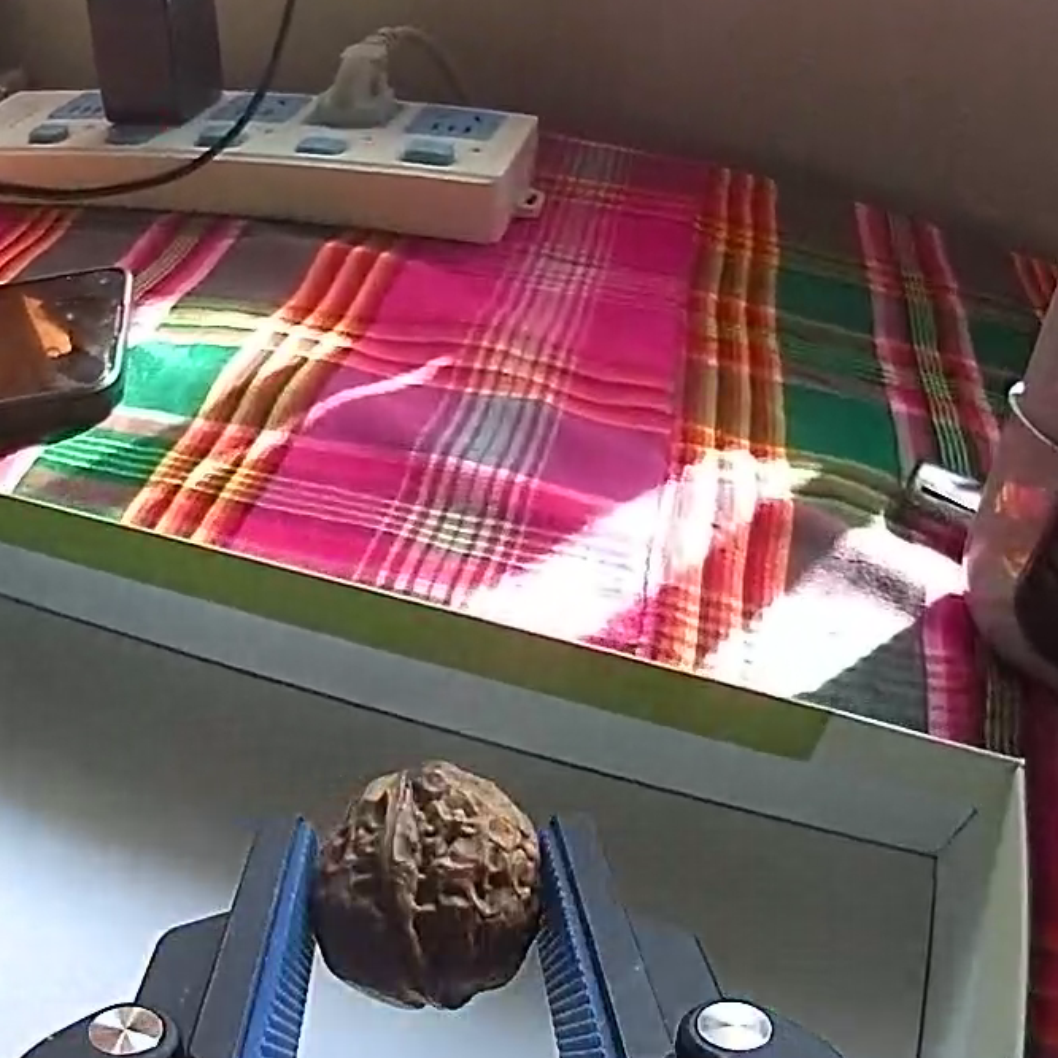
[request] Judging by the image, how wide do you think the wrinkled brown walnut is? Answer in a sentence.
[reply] Side to side, the width of the wrinkled brown walnut is about 2.5 centimetres.
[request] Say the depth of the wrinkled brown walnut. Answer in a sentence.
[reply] From the lens, the wrinkled brown walnut is about 10.6 centimetres away.
